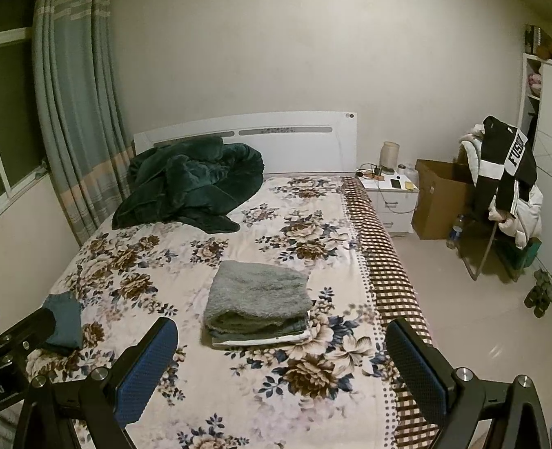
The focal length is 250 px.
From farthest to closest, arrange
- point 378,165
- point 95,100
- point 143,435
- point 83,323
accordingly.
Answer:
point 378,165 → point 95,100 → point 83,323 → point 143,435

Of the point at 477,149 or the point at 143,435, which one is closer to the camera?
the point at 143,435

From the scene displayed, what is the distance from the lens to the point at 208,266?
3.551 ft

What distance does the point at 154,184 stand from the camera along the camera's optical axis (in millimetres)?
1439

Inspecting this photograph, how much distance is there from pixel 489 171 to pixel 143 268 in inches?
87.94

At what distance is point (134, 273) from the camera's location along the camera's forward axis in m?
1.042

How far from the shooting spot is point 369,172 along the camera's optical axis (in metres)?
1.944

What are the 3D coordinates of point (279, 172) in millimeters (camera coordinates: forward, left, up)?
(2038, -23, 424)

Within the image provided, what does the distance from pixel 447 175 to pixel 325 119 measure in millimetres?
1286

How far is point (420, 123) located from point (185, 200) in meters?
1.917

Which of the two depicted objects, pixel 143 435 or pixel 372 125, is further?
pixel 372 125

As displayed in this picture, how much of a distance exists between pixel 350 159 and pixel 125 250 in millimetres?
1738

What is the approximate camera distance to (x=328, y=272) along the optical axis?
1022 mm

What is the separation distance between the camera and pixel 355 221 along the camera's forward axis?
1.344 metres

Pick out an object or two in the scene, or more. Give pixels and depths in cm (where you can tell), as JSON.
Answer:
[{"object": "clothes-draped chair", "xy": [503, 199]}, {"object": "white nightstand", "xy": [395, 203], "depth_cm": 183.0}, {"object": "brown cardboard box", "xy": [438, 203], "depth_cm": 174.7}]

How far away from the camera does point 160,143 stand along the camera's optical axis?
1927 millimetres

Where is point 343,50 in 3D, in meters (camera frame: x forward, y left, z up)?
(1.525, -0.488, 1.312)

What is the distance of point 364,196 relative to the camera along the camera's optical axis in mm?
1609
